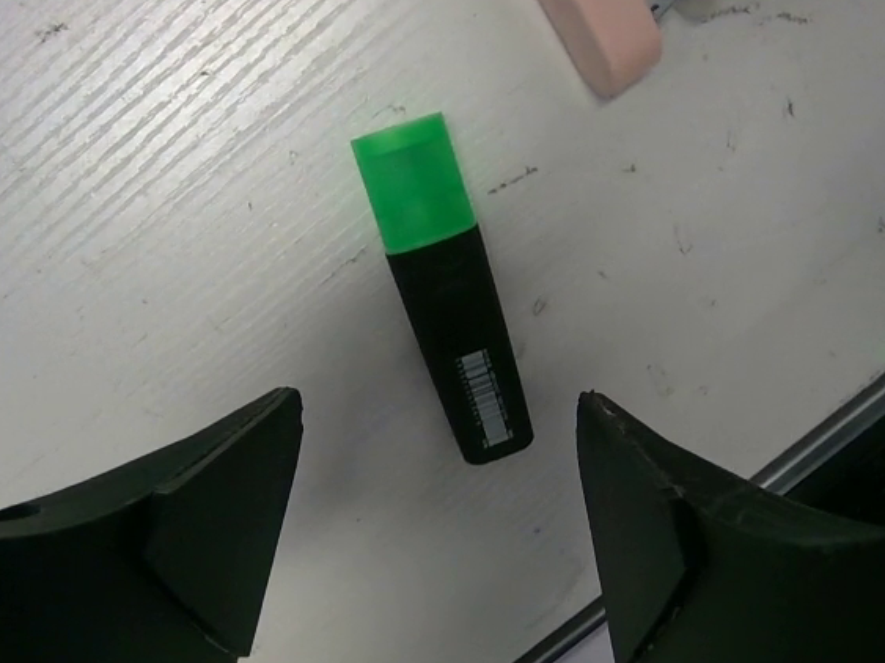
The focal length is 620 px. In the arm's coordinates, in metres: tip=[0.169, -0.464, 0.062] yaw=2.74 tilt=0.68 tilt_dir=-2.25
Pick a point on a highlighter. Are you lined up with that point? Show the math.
Highlighter: at (442, 321)
Spot straight below the gripper: (410, 353)
Gap right in the picture ~ 0.008 m
Gap up in the picture ~ 0.013 m
Picture right, in the arm's axes = (cos(yaw), sin(yaw)) = (cos(2.74), sin(2.74)) = (-0.920, 0.391)
Picture up, in the arm's axes = (-sin(yaw), cos(yaw)) = (-0.391, -0.920)
Move = gap right * picture right + gap up * picture up = 0.008 * (-0.920, 0.391) + 0.013 * (-0.391, -0.920) = (-0.012, -0.009) m
New position = tip + move = (0.169, -0.464) + (-0.012, -0.009) = (0.157, -0.473) m
Distance to move = sqrt((-0.012)**2 + (-0.009)**2) = 0.015 m
Lined up (within 0.02 m)? 0.015 < 0.02, so yes
